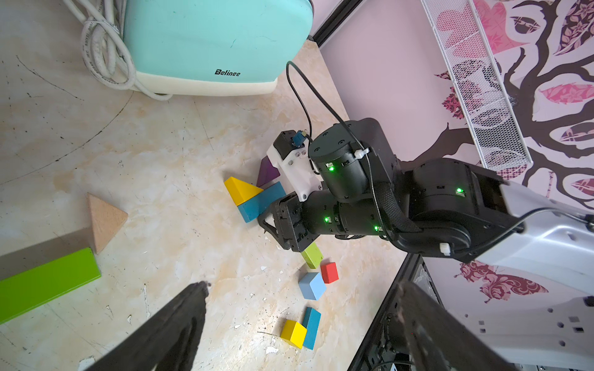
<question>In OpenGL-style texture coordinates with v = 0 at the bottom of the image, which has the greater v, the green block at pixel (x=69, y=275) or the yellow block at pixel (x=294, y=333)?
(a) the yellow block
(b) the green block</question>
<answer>b</answer>
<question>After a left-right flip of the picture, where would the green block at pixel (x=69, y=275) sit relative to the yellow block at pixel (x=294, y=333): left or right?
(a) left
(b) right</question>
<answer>b</answer>
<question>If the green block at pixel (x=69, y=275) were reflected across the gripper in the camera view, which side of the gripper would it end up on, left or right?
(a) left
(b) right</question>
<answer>b</answer>
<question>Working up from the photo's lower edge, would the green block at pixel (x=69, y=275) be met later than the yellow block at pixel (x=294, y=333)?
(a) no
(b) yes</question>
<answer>b</answer>
